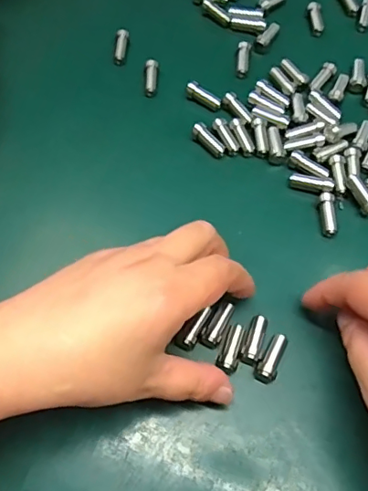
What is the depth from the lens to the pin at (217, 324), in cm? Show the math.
Edge pixels: (231, 302), (206, 346)
Physical size across the view ≈ 2.9 cm
Size in the image = √((231 - 206)² + (346 - 302)²) = 51 px
Focal length ≈ 530 px
Depth = focal length × physical size / size in the image = 530 × 2.9 / 51 = 30.1 cm
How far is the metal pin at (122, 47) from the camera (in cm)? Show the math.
Edge pixels: (123, 28), (118, 65)
Physical size across the view ≈ 2.8 cm
Size in the image = √((123 - 118)² + (65 - 28)²) = 37 px
Depth = focal length × physical size / size in the image = 530 × 2.8 / 37 = 40.1 cm
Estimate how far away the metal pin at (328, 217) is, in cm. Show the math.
Edge pixels: (325, 192), (329, 237)
Physical size across the view ≈ 2.9 cm
Size in the image = √((329 - 325)² + (237 - 192)²) = 45 px
Depth = focal length × physical size / size in the image = 530 × 2.9 / 45 = 34.2 cm
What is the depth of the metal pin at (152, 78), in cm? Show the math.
Edge pixels: (152, 59), (149, 97)
Physical size across the view ≈ 2.8 cm
Size in the image = √((152 - 149)² + (97 - 59)²) = 38 px
Depth = focal length × physical size / size in the image = 530 × 2.8 / 38 = 39.1 cm
